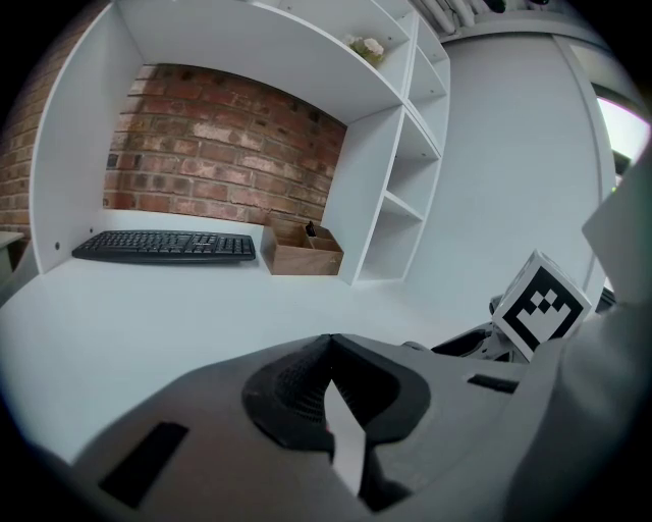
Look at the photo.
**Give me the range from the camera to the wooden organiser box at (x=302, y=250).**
The wooden organiser box at (x=302, y=250) sits about 13.9 in away.

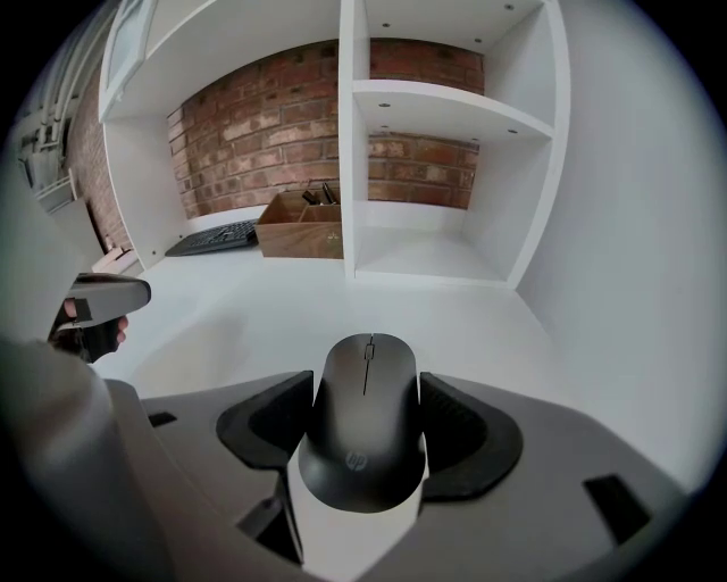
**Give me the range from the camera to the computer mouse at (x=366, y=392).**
The computer mouse at (x=366, y=392) sits about 3.2 in away.

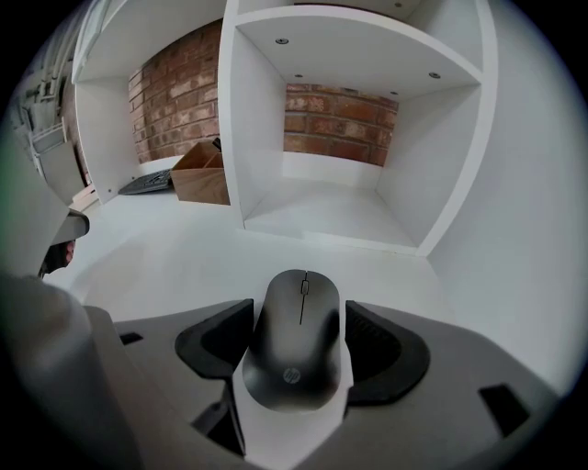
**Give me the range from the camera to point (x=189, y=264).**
Point (x=189, y=264) sits about 5.5 in away.

